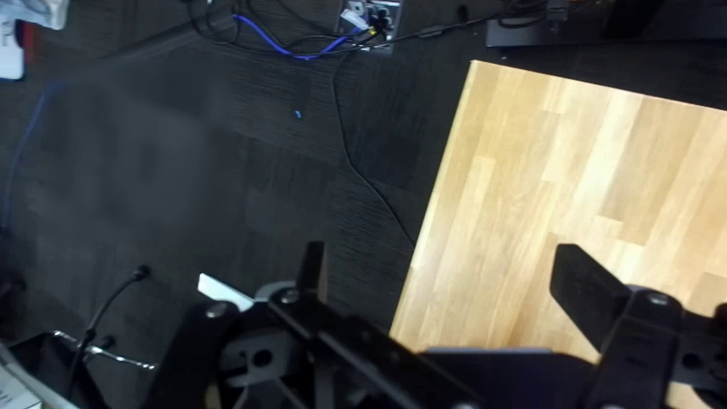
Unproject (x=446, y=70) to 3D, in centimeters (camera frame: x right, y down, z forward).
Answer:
(24.8, -40.5, 124.4)

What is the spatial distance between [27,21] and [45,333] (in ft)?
5.042

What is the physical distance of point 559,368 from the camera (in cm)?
9.1

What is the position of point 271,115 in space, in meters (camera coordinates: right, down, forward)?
(-0.337, -0.332, 1.526)

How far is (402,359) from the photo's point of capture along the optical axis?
0.085 meters

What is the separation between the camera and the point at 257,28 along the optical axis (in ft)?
4.890

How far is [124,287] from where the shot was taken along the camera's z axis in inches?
73.33

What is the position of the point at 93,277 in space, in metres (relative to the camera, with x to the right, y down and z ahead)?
(-1.393, 0.367, 2.153)

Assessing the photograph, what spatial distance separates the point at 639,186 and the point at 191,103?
1.629 metres

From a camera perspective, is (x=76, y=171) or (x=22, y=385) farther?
(x=76, y=171)

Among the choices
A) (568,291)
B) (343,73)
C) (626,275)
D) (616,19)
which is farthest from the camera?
(343,73)

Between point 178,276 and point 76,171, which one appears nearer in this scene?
point 178,276

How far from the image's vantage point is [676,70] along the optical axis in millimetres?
1017

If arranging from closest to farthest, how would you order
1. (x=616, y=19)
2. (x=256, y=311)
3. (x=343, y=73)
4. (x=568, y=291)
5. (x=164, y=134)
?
(x=256, y=311)
(x=568, y=291)
(x=616, y=19)
(x=343, y=73)
(x=164, y=134)

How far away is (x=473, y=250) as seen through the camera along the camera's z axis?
530 millimetres

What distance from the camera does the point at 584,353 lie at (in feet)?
1.611

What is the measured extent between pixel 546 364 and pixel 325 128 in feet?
4.577

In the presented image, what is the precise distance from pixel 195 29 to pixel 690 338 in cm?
182.8

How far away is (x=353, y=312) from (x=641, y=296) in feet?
4.734

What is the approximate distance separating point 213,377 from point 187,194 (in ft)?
6.009

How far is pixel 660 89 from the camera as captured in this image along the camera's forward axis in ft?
3.402

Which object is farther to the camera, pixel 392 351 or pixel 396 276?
pixel 396 276

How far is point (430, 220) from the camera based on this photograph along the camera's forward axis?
0.549 meters
